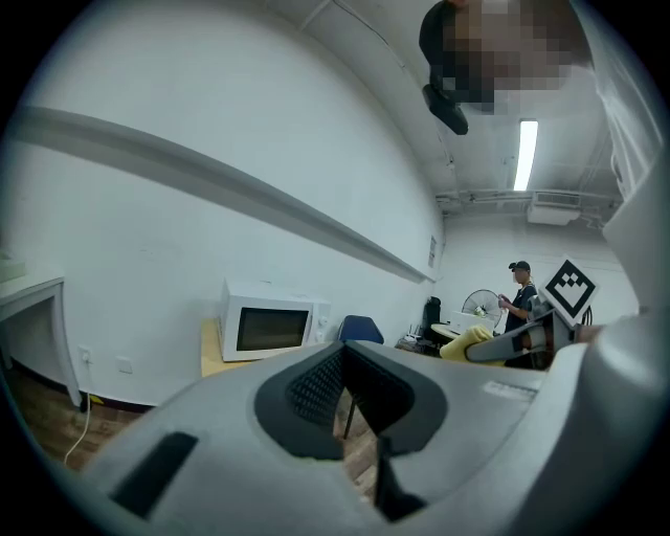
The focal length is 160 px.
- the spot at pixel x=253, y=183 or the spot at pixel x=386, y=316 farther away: the spot at pixel x=386, y=316
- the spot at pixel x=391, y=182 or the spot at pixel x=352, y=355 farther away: the spot at pixel x=391, y=182
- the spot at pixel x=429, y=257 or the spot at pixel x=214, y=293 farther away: the spot at pixel x=429, y=257
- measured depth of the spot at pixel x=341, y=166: 101 centimeters
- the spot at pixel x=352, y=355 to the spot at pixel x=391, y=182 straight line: 172 centimeters
